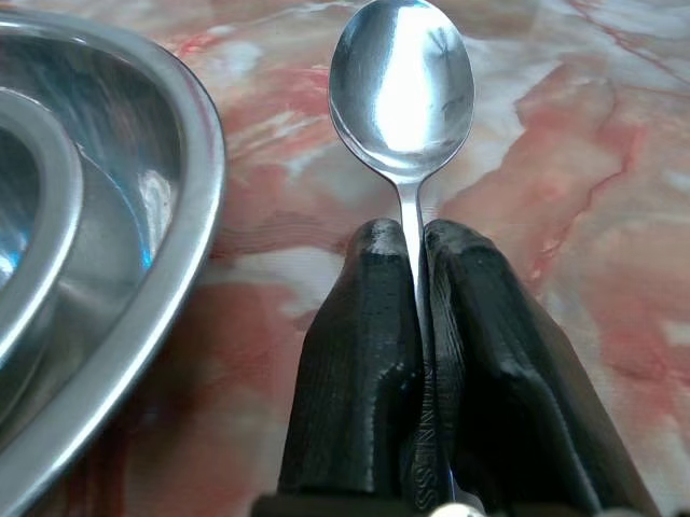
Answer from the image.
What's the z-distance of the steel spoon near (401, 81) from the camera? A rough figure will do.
12 centimetres.

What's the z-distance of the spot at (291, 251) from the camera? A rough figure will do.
13 centimetres.

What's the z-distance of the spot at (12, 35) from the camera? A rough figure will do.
12 centimetres.

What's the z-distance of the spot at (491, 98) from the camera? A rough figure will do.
20 centimetres.

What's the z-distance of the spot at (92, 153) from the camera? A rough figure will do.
12 centimetres.

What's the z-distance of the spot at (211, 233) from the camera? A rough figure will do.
7 centimetres.

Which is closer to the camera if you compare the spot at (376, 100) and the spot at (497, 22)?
The spot at (376, 100).

